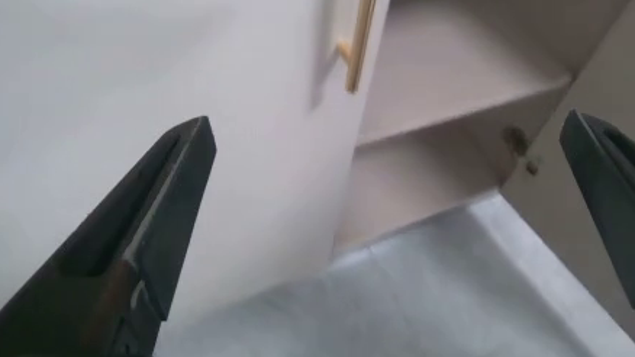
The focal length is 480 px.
Pixel (x=284, y=218) or the brass handle at (x=364, y=7): which one is nearer the camera?
(A) the brass handle at (x=364, y=7) (B) pixel (x=284, y=218)
Answer: (A)
Determine whether pixel (x=64, y=63) is positioned at a distance of less than 100 mm from the camera.
(A) No (B) Yes
Answer: (A)
Looking at this photo, would you say pixel (x=325, y=52) is nearer to the camera than pixel (x=245, y=221)?
(A) No (B) Yes
Answer: (B)
What distance separates pixel (x=567, y=290) from the camera?
(A) 3562 mm (B) 1764 mm (C) 432 mm (D) 873 mm
Answer: (D)
Checking: how far is pixel (x=354, y=331) from my camera right now?
(A) 370 mm (B) 1753 mm (C) 3816 mm (D) 805 mm
Answer: (D)
